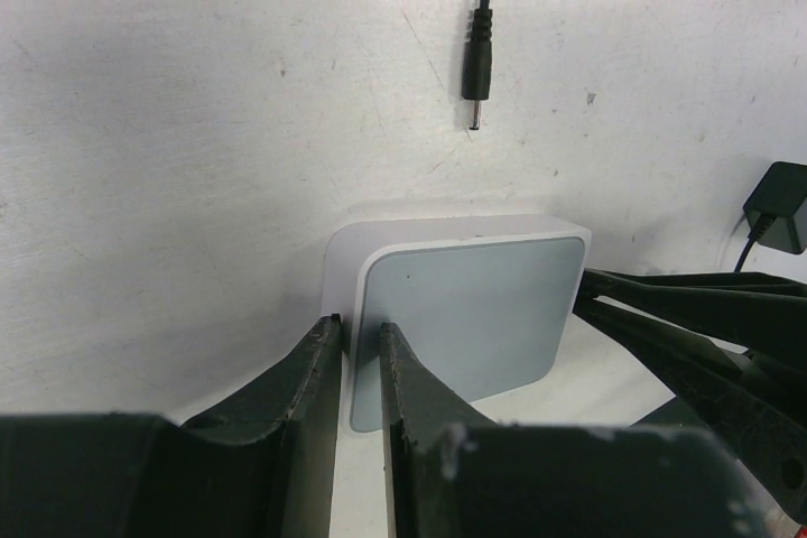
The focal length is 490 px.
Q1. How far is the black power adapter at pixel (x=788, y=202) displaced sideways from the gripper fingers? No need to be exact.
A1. Right: 0.24m

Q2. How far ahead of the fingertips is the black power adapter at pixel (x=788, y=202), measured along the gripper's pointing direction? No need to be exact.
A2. About 0.13m

